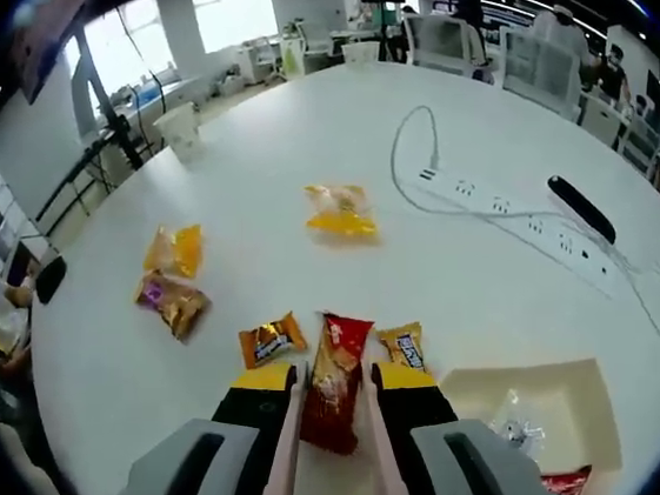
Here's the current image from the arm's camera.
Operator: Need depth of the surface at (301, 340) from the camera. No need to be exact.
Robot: Depth: 0.15 m.
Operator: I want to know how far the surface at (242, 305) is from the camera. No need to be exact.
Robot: The camera is 0.18 m from the surface at (242, 305).
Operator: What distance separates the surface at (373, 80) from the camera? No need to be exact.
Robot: It's 0.50 m away.
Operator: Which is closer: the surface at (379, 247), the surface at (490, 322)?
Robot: The surface at (490, 322), by the look of it.
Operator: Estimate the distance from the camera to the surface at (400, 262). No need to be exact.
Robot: 0.18 m.
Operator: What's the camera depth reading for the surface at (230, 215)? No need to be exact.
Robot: Maybe 0.24 m.
